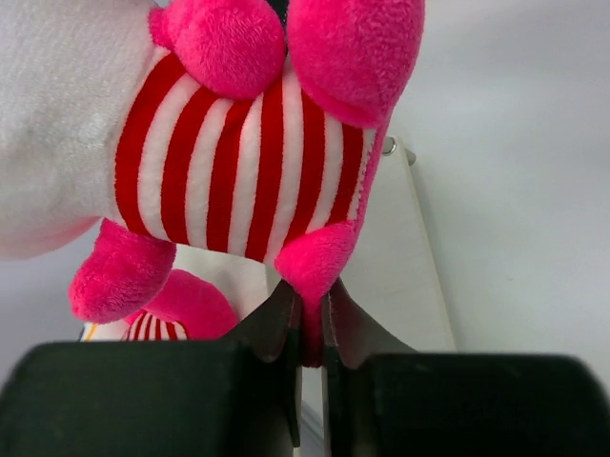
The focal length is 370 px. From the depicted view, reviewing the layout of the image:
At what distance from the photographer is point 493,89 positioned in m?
0.547

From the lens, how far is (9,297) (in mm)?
526

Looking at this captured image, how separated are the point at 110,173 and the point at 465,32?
0.653m

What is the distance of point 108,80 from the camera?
10.3 cm

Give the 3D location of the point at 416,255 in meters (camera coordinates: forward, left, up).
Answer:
(0.520, -0.148, -0.037)

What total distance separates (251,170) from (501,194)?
49.2 centimetres

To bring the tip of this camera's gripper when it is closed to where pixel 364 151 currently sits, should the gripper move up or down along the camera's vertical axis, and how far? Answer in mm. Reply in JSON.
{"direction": "up", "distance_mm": 43}

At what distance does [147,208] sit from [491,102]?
0.567 m

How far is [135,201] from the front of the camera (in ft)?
0.370

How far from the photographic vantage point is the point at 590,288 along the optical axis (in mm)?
422

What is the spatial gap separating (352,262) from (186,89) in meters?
0.512

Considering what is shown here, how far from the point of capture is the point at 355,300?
57.9 cm

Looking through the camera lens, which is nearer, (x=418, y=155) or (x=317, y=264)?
(x=317, y=264)

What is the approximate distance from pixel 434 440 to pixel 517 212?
0.537 m

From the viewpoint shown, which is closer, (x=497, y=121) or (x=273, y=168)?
(x=273, y=168)

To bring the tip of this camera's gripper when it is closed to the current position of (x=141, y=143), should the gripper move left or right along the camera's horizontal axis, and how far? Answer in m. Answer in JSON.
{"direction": "left", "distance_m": 0.049}

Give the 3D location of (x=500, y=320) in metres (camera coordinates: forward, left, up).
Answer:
(0.484, -0.250, -0.120)

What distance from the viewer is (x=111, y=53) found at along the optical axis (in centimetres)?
10.2

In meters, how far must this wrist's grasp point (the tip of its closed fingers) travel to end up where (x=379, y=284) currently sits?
0.422

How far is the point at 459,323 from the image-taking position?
52.3 cm

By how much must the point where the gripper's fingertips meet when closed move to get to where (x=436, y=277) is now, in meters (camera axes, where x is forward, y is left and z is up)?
(0.346, -0.167, -0.046)

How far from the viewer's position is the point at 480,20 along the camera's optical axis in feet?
1.909

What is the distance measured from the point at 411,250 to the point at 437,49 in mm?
362

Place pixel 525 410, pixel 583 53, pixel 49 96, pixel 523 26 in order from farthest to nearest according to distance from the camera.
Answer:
1. pixel 523 26
2. pixel 583 53
3. pixel 49 96
4. pixel 525 410

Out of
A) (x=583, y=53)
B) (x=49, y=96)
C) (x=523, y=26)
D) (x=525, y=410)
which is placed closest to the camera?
(x=525, y=410)

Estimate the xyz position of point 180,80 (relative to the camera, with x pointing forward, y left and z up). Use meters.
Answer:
(0.108, 0.038, 0.043)

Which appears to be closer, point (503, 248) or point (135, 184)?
point (135, 184)
